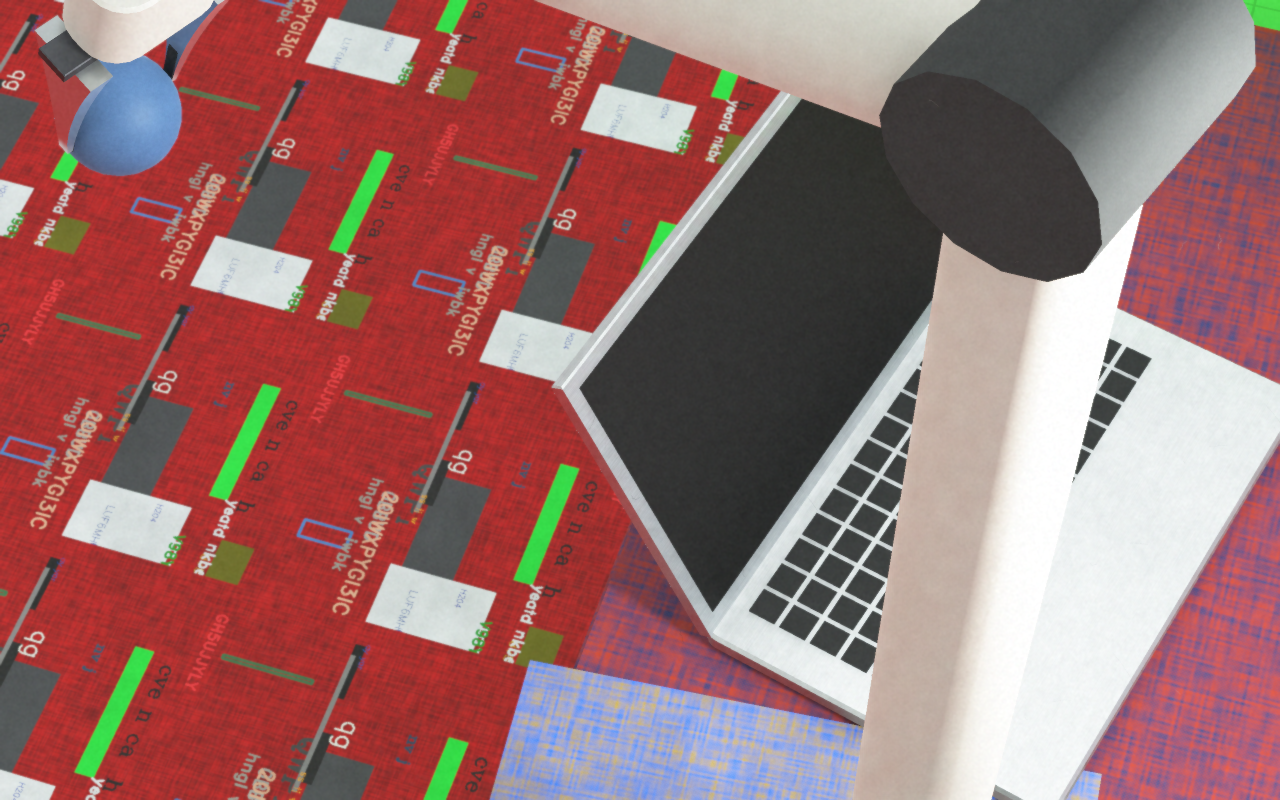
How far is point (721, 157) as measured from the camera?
2.770 meters

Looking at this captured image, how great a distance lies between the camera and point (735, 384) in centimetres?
153.8

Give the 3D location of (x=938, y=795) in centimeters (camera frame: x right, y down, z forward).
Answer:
(12.2, 16.2, 118.1)

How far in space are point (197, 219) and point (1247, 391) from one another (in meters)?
1.353

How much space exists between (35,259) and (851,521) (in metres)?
1.333

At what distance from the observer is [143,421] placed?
260.8 cm

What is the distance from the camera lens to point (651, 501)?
149.8cm

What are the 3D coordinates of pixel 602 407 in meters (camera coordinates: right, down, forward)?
(-0.019, 0.004, 1.461)

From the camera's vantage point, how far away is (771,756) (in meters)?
1.521

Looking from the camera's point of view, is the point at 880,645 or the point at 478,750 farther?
the point at 478,750

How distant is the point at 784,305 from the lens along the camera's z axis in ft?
5.120

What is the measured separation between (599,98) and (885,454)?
1258mm

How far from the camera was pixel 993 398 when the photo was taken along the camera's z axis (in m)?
0.935

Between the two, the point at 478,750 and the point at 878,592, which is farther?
the point at 478,750

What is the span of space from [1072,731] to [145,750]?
1118mm

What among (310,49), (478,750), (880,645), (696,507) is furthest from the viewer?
(310,49)

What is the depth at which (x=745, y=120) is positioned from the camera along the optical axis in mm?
2795
